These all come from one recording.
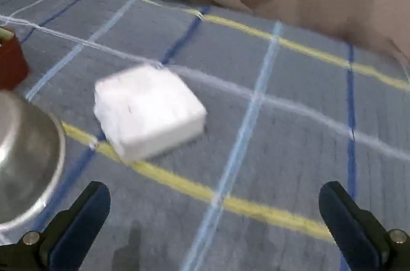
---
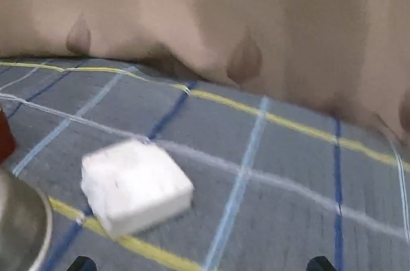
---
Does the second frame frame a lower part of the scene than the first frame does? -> no
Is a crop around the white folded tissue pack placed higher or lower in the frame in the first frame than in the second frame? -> higher
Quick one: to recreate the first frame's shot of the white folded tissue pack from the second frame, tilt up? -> no
